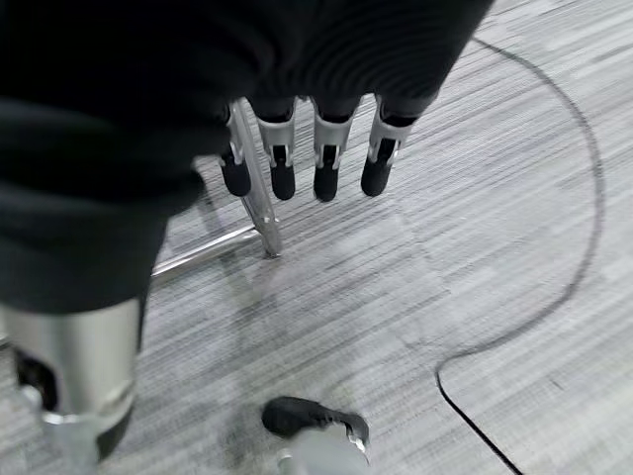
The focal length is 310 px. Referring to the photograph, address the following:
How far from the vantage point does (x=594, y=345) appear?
60.7 cm

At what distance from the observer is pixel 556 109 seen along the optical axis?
735mm

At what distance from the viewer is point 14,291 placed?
0.320 ft

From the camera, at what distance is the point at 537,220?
0.666 meters

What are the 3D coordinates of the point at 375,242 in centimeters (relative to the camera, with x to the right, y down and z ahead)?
(15.5, -2.0, 65.5)

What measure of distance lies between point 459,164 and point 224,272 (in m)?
0.567

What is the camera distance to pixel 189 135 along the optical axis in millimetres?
89

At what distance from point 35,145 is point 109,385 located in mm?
101

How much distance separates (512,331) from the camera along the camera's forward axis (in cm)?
61.3

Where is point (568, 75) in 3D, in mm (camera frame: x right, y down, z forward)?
(657, -436, 763)

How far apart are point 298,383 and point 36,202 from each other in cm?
57.1

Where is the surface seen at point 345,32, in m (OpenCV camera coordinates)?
(0.014, -0.071, 0.100)

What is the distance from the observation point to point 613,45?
0.795m

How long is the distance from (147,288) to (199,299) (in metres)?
0.529

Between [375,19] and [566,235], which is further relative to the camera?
[566,235]

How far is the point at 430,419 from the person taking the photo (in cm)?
57.3

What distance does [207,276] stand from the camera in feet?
2.084

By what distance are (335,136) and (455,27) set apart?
7.4 centimetres

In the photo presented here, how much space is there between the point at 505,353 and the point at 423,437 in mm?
225

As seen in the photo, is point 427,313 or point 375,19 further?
point 427,313
